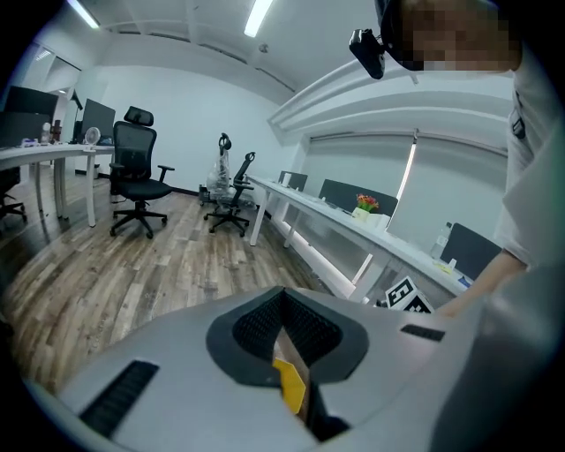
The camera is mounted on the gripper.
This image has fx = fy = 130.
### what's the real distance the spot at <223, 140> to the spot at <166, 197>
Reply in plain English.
Close to 1.55 m.

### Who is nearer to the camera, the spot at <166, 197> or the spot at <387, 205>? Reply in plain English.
Should be the spot at <387, 205>.

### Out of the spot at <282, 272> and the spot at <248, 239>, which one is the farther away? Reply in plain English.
I think the spot at <248, 239>.

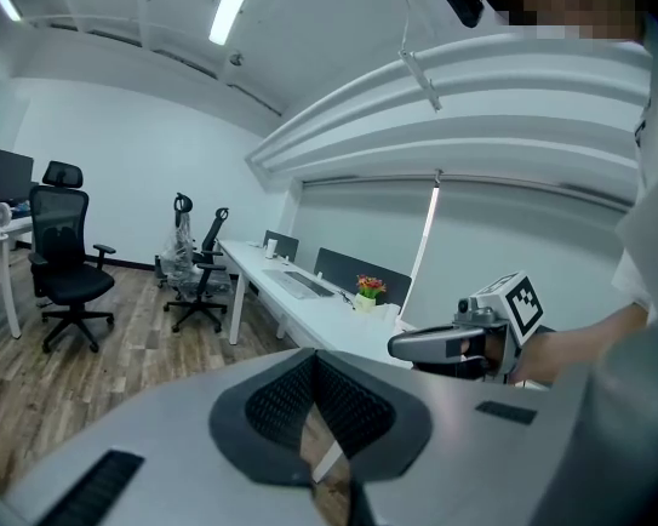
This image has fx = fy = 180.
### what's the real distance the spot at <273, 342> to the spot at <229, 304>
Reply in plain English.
Close to 0.81 m.

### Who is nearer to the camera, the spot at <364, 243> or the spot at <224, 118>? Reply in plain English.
Should be the spot at <364, 243>.

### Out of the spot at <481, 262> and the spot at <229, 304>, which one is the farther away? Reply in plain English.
I think the spot at <229, 304>.

